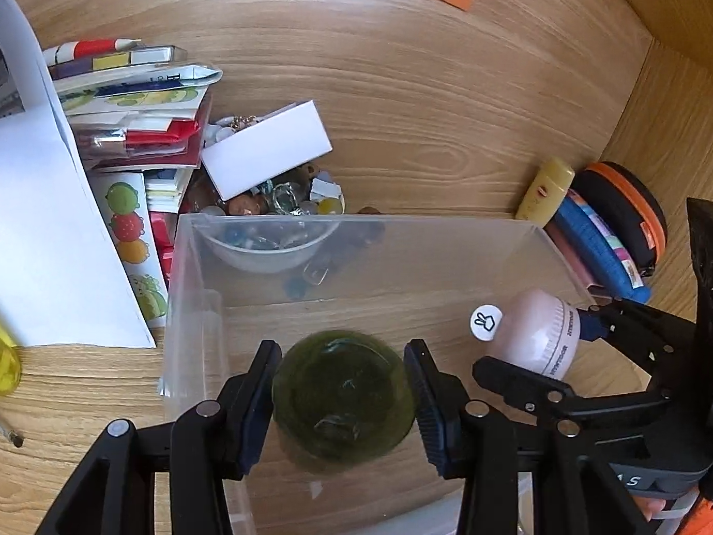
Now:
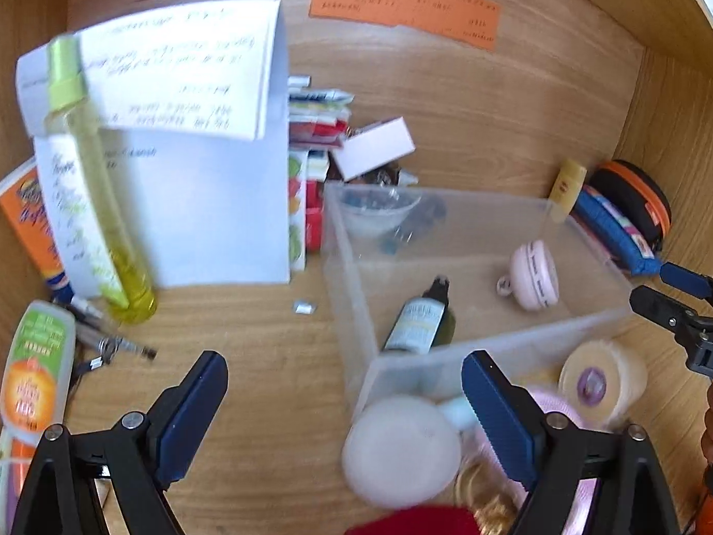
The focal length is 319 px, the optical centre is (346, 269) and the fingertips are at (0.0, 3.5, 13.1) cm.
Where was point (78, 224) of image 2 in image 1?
out of view
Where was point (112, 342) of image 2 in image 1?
out of view
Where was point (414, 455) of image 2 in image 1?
out of view
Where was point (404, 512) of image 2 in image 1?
out of view
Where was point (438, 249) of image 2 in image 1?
[367, 288]
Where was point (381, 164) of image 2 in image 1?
[279, 173]
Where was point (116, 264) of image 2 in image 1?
out of view
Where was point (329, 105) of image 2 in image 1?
[180, 92]
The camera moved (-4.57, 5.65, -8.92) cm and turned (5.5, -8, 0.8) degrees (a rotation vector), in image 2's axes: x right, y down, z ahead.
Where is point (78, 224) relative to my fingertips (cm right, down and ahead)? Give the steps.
Match in image 1: out of view, so can't triangulate
Estimated depth ~ 15.1 cm
Right of the camera ~ -17.4 cm
Down from the camera ~ -2.9 cm
Offset = (right, down, depth) - fingertips = (-17.4, -2.9, 15.1) - (0.0, 3.5, 13.1) = (-17.4, -6.4, 2.0) cm
If I closed now, would that point be between the fingertips? no
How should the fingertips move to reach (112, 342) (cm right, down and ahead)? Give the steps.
Match in image 1: out of view, so can't triangulate
Estimated depth ~ 19.2 cm
Right of the camera ~ -17.9 cm
Down from the camera ~ 5.6 cm
Offset = (right, down, depth) - fingertips = (-17.9, 5.6, 19.2) - (0.0, 3.5, 13.1) = (-17.9, 2.1, 6.1) cm
If I closed now, would that point be between the fingertips? no
